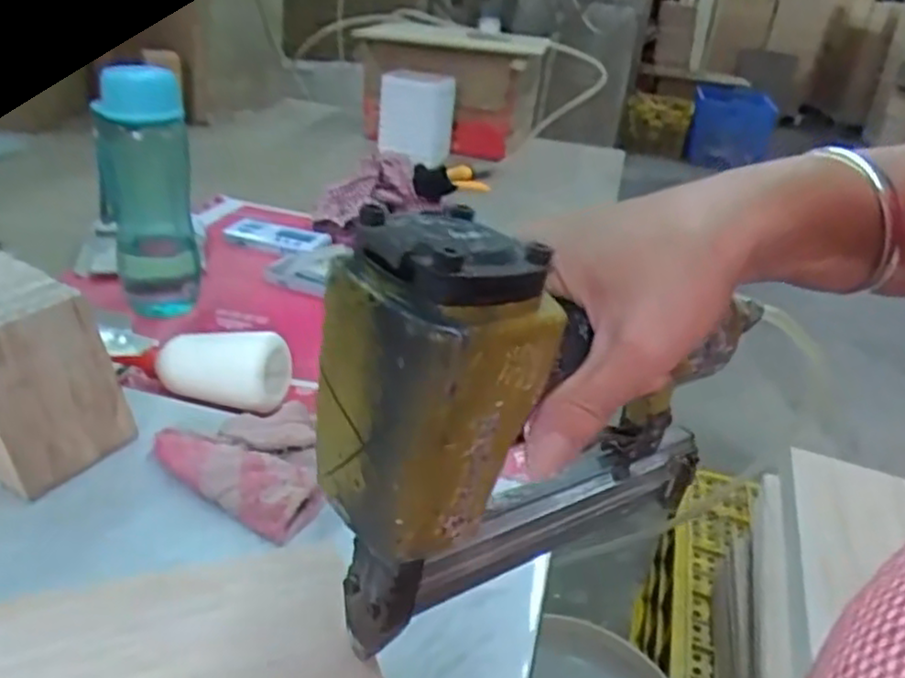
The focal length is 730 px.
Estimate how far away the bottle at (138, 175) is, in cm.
71.1
